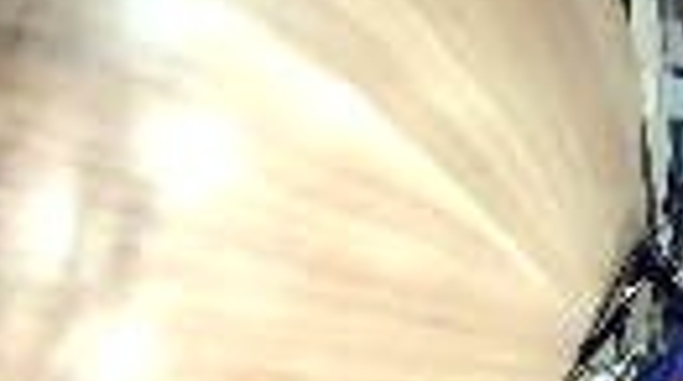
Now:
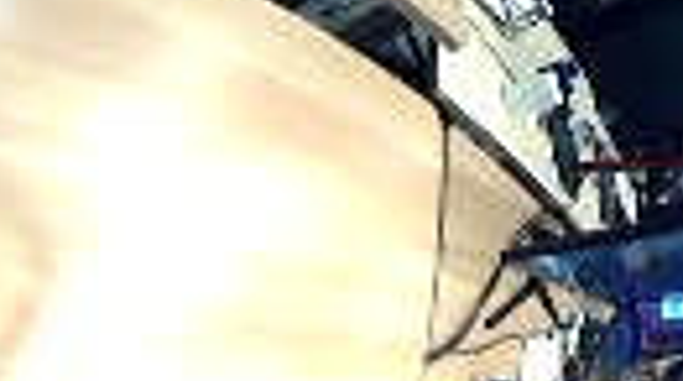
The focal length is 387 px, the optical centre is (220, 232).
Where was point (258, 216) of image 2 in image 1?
[495, 204]
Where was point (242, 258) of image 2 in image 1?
[450, 295]
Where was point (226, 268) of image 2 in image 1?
[420, 318]
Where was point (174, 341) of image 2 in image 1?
out of view
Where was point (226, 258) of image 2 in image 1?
[427, 295]
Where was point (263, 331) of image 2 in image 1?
out of view
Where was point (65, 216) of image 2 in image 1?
out of view
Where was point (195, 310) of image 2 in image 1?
out of view
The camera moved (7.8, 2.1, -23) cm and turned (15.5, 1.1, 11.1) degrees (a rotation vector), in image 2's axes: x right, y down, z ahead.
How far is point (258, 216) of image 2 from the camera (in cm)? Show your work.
Same point in image 1: (495, 204)
Lens distortion: too large to triangulate
Estimated depth ~ 37.9 cm
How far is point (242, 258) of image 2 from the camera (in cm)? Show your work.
Same point in image 1: (450, 295)
Lens distortion: too large to triangulate
Estimated depth ~ 36.7 cm
